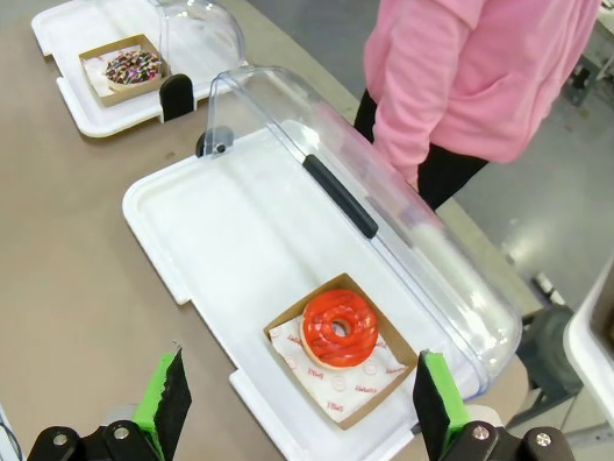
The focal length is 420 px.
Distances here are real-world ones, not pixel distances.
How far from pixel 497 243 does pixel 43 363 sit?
1951 millimetres

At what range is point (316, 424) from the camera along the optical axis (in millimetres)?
433

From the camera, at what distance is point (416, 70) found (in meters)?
0.468

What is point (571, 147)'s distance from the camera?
256.2 centimetres

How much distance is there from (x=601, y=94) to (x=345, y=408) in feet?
14.078

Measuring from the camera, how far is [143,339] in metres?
0.448

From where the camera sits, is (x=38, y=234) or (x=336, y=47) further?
(x=336, y=47)

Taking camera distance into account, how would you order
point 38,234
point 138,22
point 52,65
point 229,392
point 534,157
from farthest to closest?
1. point 534,157
2. point 138,22
3. point 52,65
4. point 38,234
5. point 229,392

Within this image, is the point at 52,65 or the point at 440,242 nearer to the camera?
the point at 440,242

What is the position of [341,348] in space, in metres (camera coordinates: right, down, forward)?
(0.039, 0.132, 0.459)

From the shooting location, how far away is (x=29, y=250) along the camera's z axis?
0.467 meters

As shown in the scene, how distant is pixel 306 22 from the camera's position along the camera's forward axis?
96.09 inches

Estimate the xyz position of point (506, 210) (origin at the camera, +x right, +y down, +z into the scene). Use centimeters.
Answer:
(105.1, -11.4, 204.8)

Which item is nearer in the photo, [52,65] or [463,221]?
[52,65]

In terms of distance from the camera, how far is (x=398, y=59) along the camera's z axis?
475 mm

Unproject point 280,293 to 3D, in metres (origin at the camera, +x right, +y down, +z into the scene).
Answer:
(-0.032, 0.077, 0.509)

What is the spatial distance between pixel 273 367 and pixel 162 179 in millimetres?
282

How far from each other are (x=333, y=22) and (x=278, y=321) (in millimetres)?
2514

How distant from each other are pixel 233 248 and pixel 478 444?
0.464m

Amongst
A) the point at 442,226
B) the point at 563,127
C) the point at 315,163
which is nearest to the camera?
the point at 315,163

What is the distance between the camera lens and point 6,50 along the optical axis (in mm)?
649

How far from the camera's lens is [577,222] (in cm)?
215.5

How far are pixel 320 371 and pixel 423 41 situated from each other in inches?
15.82
